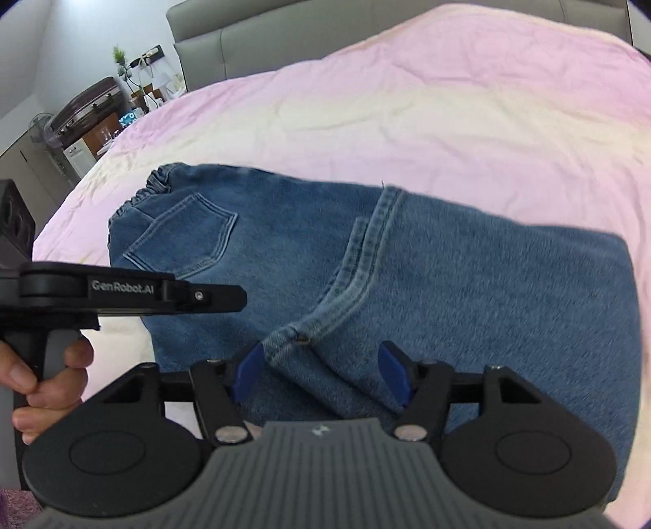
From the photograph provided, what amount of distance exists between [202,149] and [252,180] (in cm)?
24.8

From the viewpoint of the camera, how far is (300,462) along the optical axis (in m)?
0.048

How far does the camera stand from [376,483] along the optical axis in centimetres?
4.2

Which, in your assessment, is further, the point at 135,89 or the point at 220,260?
the point at 135,89

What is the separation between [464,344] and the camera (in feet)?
0.627

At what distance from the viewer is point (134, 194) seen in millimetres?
515

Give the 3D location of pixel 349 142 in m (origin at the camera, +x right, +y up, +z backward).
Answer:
(0.032, 0.185, -0.400)

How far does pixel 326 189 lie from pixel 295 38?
0.871m

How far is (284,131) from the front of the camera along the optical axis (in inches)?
18.79

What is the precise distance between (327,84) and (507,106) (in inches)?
15.00

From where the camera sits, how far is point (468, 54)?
1.561ft

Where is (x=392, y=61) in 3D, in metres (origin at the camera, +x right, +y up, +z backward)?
(0.156, 0.499, -0.573)

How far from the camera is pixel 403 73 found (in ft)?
1.746

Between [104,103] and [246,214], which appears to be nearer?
[246,214]

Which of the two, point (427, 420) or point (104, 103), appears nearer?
point (427, 420)

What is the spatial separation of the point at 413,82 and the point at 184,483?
2.118ft

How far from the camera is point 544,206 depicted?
25.0cm

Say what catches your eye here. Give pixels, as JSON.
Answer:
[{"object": "pants", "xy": [448, 285]}]
